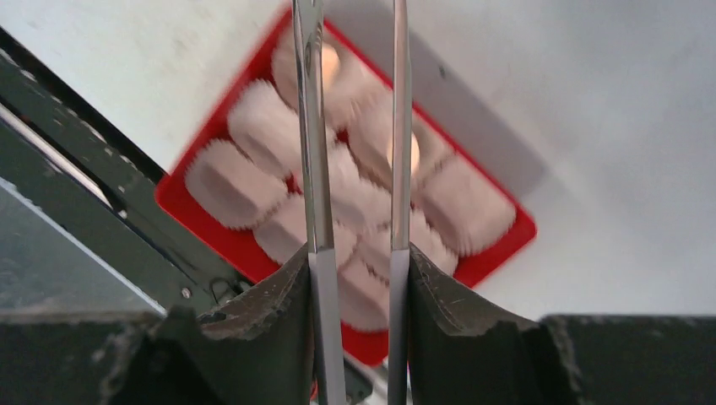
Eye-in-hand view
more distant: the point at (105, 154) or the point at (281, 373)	the point at (105, 154)
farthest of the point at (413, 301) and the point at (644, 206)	the point at (644, 206)
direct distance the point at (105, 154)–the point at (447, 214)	0.338 meters
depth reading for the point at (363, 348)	0.350 meters
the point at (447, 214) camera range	0.323 meters
